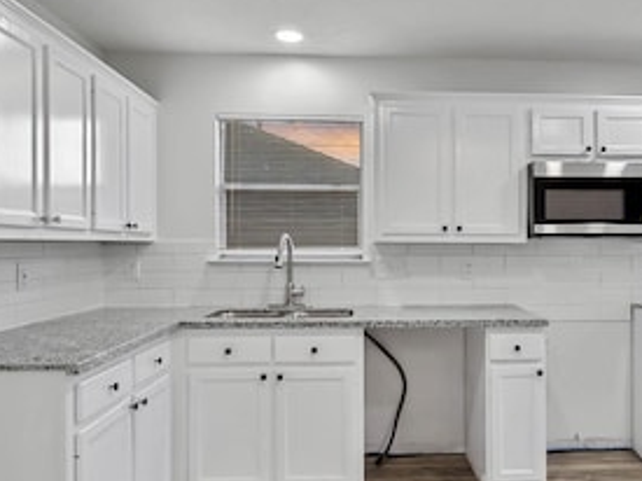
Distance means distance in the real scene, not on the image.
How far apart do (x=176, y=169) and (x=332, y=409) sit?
1800 millimetres

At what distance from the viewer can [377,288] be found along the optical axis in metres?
3.96

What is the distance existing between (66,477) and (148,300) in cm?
191

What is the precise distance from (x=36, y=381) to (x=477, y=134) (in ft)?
8.50

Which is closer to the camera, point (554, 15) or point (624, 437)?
point (554, 15)

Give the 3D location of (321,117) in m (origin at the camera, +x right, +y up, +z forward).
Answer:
(0.03, 0.77, 3.99)

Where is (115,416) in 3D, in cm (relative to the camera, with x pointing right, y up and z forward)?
(-75, -66, 251)

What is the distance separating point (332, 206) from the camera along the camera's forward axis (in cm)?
403

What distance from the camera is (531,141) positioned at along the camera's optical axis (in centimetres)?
363

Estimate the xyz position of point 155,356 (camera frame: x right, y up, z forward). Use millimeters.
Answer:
(-718, -516, 2952)

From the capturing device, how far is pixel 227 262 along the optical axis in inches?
158

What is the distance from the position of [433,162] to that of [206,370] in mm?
1694

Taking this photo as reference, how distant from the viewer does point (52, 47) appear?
263 cm

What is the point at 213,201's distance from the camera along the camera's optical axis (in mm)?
4021

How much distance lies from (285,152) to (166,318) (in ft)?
4.25

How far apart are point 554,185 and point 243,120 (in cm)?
194

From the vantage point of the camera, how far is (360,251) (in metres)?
3.96

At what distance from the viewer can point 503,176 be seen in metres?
3.64

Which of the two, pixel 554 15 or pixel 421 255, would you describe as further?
pixel 421 255

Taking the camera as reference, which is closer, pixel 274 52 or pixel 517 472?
pixel 517 472

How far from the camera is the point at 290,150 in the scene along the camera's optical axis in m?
4.05
